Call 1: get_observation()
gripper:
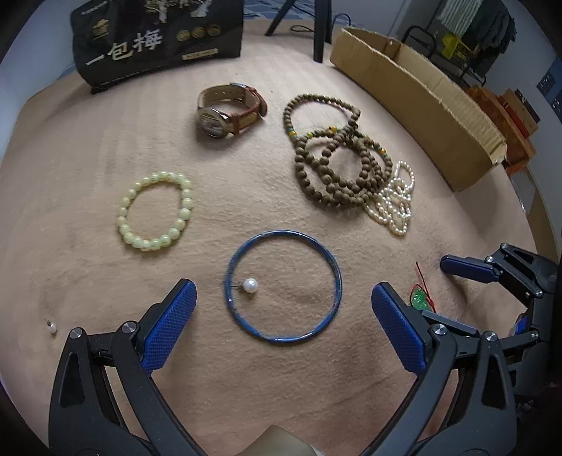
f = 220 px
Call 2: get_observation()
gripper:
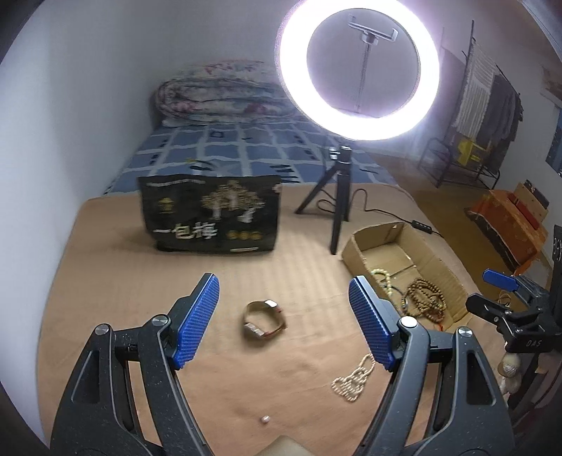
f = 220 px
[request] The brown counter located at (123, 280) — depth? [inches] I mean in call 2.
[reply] 11.7in.
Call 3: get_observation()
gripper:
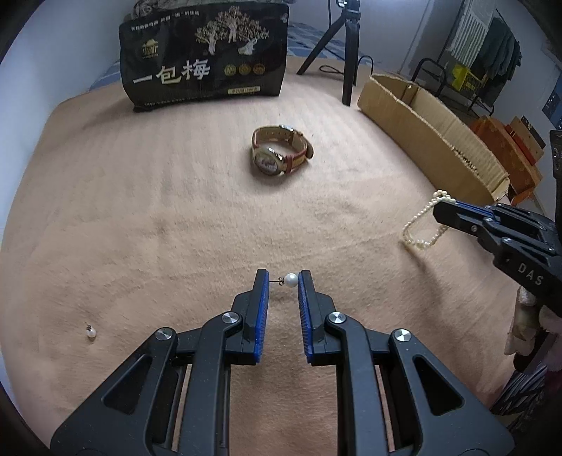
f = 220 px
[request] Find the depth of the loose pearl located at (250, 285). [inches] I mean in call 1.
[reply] 4.7in.
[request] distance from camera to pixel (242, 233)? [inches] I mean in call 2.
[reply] 14.2in.
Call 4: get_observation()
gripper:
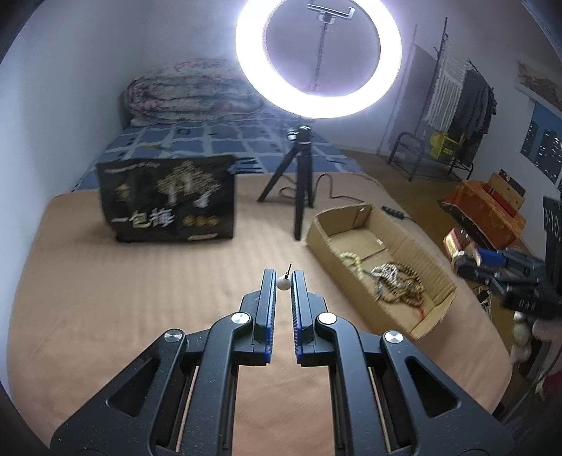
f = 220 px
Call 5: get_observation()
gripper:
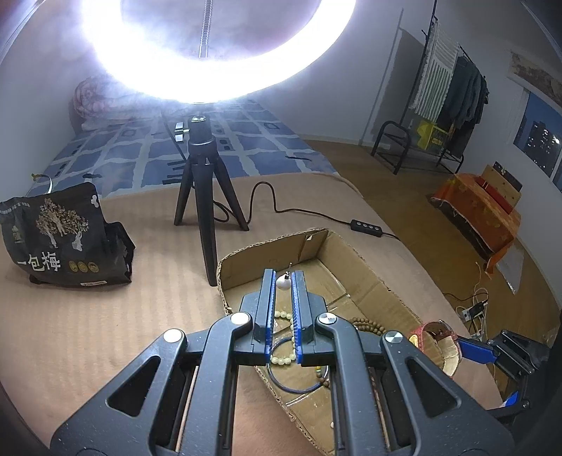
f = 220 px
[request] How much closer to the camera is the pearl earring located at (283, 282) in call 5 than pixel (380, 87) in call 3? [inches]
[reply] 4.8in.
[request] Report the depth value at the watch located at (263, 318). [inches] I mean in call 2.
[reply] 11.8in.
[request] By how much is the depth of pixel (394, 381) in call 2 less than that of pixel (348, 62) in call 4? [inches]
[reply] 8.4in.
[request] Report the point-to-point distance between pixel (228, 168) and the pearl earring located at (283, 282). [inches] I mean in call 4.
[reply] 9.4in.
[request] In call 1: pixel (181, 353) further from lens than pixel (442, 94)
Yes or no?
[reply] No.
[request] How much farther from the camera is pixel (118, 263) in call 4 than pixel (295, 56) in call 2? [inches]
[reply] 2.1in.
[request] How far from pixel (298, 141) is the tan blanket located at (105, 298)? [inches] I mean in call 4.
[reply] 15.9in.
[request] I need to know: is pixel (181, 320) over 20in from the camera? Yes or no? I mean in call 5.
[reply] No.
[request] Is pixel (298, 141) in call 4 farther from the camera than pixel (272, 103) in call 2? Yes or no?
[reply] No.
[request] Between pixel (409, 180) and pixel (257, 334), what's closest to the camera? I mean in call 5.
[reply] Pixel (257, 334).
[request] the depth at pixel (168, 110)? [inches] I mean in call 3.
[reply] 9.7in.
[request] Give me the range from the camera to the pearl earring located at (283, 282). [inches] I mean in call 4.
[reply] 4.6in.
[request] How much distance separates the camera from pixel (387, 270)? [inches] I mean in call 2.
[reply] 15.3in.
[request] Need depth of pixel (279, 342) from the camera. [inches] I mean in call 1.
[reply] 4.5in.
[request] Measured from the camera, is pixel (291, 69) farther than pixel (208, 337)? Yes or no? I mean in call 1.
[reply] Yes.
